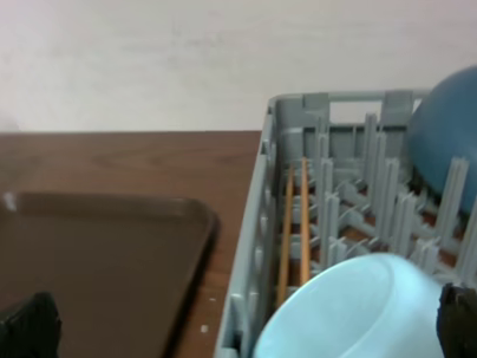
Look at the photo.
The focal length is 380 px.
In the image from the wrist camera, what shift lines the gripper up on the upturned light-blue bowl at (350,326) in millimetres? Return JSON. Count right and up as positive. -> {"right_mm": 50, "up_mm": -60}
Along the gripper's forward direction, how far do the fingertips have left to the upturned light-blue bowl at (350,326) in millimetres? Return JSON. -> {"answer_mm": 59}
